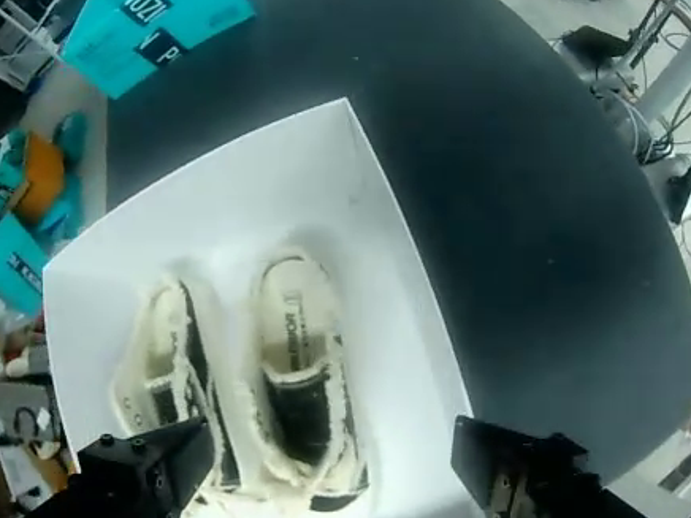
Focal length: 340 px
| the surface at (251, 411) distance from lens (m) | 0.202 |
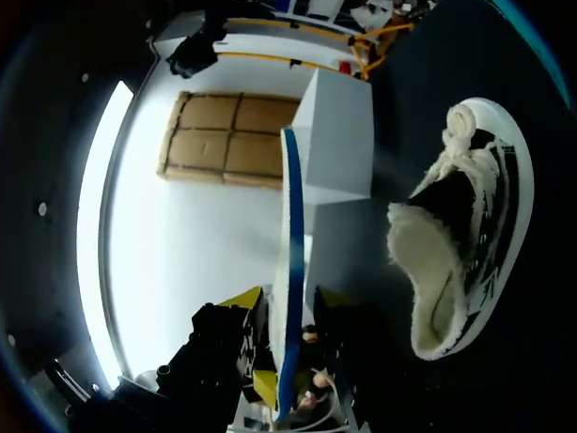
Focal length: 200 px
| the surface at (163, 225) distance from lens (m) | 1.458 |
